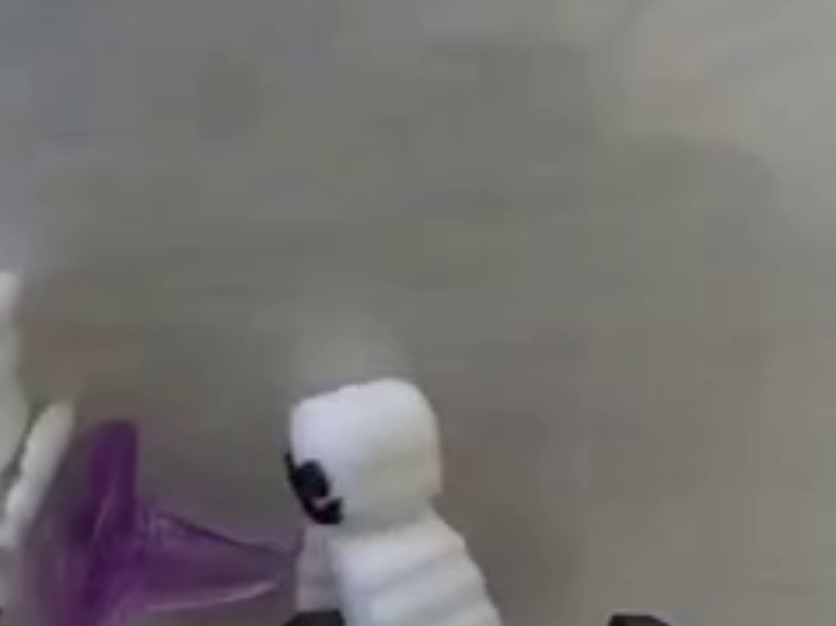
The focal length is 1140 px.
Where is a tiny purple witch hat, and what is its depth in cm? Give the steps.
Position in the image: (131, 561)
Endpoints: (107, 423), (178, 609)
Span in pixels = √((178 - 107)² + (609 - 423)²) = 199 px
Physical span ≈ 1.8 cm
Distance from the camera = focal length · physical span / span in pixels = 1140 · 1.8 / 199 = 10.3 cm
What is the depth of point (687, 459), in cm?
11.2
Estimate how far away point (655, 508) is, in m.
0.11
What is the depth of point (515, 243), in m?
0.10
